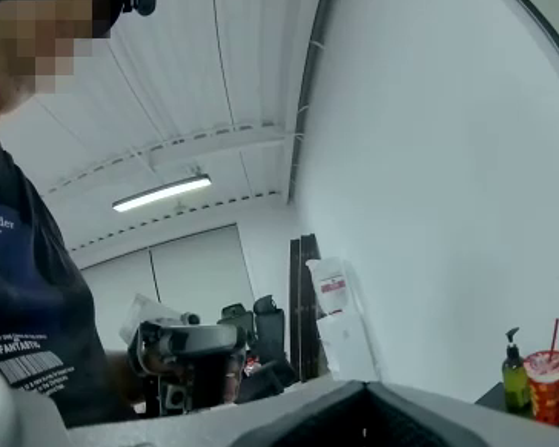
distance camera to the surface at (303, 120) (centimetres): 241.6
further back: the surface at (555, 257) or the surface at (532, 358): surface at (555, 257)
viewer distance to the surface at (203, 291) (centimetres): 419.5
depth to the surface at (209, 246) (centimetres): 438.9
